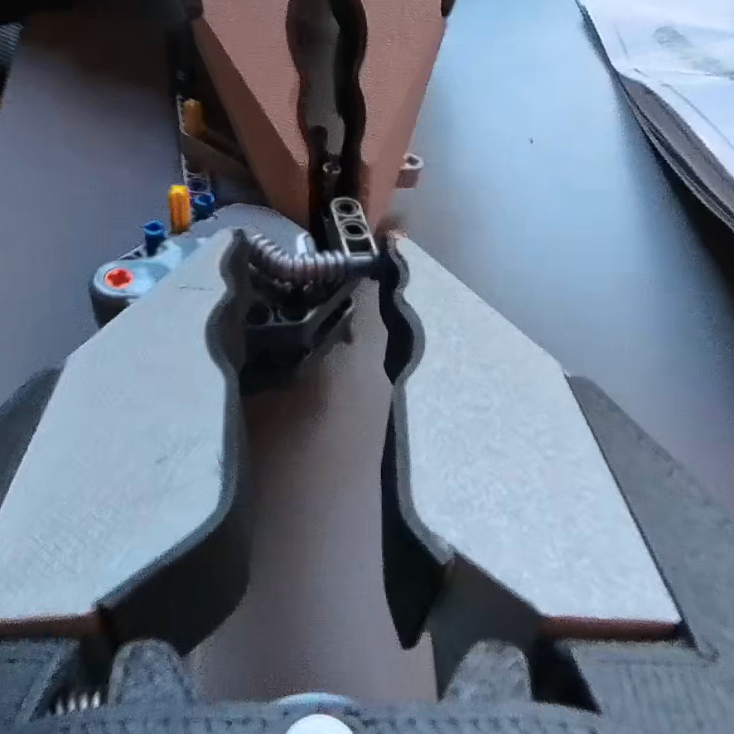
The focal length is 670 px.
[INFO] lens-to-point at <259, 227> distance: 15.7 cm.
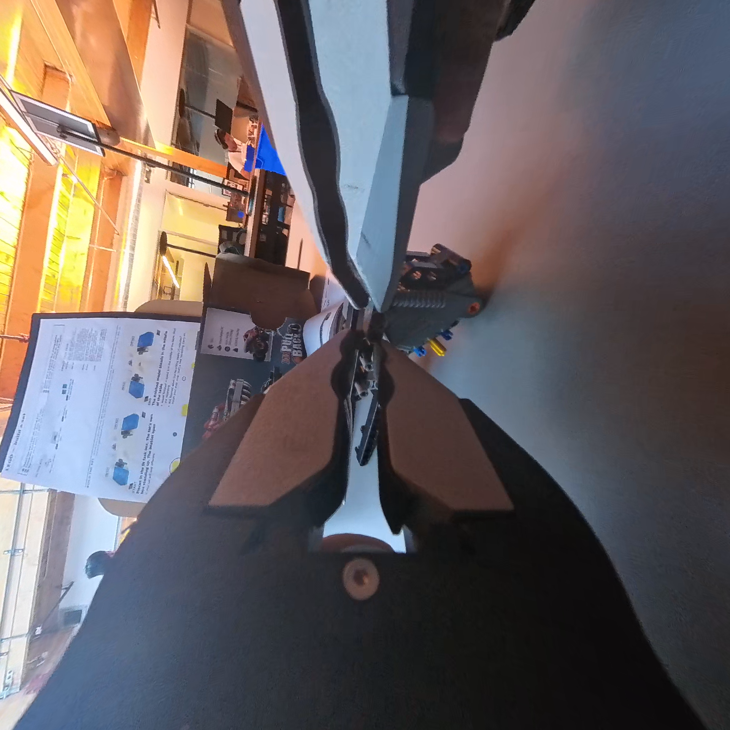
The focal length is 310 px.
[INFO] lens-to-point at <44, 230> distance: 419.1 cm.
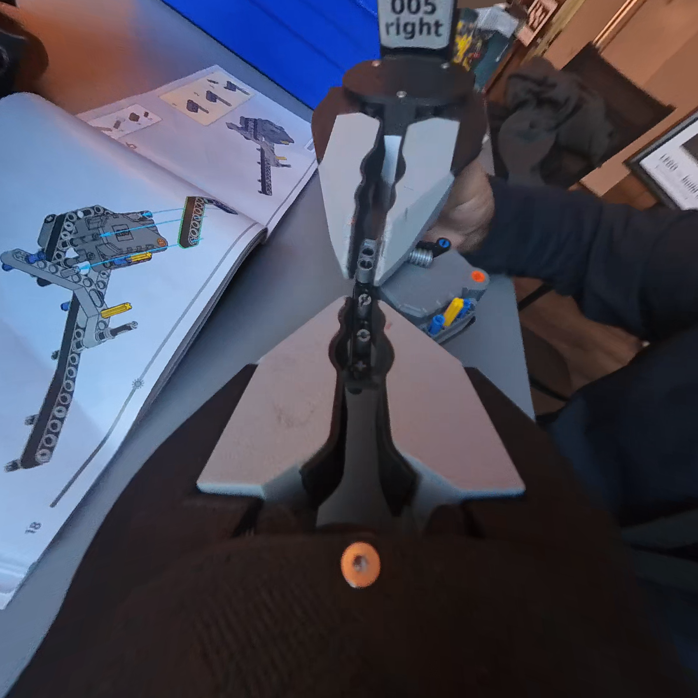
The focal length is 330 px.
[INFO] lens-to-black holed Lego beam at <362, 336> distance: 12.7 cm.
